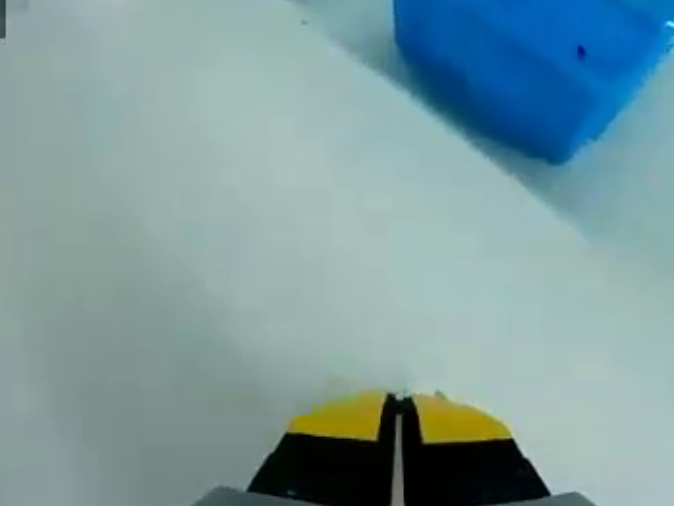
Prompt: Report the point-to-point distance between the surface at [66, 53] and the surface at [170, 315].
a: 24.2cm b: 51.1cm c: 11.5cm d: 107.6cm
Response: a: 24.2cm

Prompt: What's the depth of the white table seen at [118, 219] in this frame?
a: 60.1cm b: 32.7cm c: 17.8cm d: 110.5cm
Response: c: 17.8cm

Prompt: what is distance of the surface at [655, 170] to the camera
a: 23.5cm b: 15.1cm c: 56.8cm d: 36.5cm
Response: b: 15.1cm

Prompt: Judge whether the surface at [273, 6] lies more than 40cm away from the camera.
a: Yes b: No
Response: b: No

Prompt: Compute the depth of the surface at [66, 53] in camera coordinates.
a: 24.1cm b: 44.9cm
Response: a: 24.1cm

